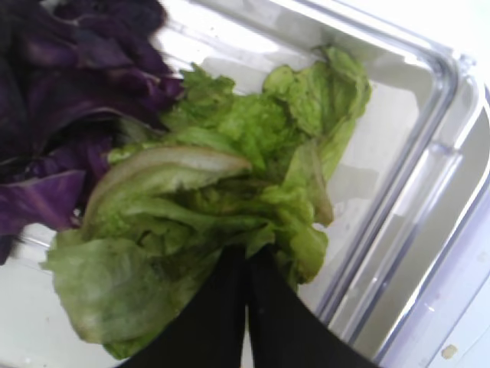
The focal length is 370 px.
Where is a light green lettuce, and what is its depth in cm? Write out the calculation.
Location: (230, 192)
Edges: (45, 258), (352, 133)
Size in the image = sqrt((352 - 45)^2 + (258 - 133)^2) = 331 px
Real size ≈ 10.6 cm
Distance = focal length * real size / size in the image = 370 * 10.6 / 331 = 11.8 cm
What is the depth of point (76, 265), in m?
0.119
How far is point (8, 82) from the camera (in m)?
0.104
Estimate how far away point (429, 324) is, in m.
0.161
